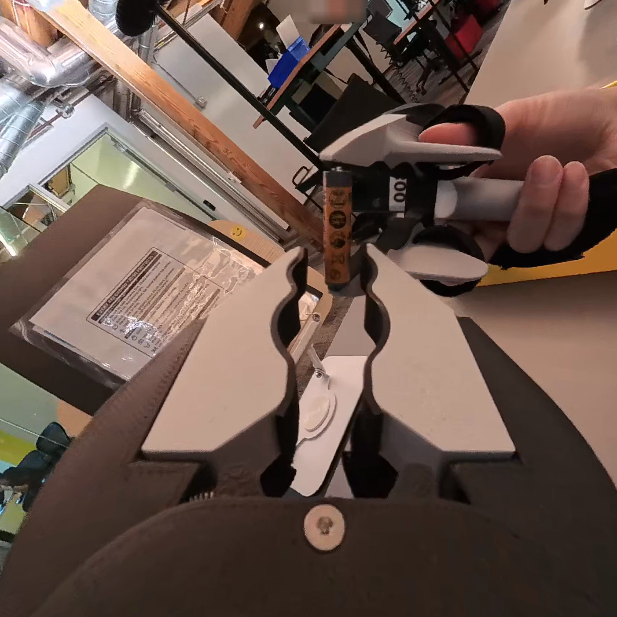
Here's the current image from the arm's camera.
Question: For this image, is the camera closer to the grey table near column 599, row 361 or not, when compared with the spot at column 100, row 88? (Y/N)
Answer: Y

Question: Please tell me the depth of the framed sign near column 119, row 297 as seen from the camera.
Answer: 491 mm

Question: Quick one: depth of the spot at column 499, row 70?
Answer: 1008 mm

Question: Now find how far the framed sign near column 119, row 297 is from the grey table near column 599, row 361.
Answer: 552 mm

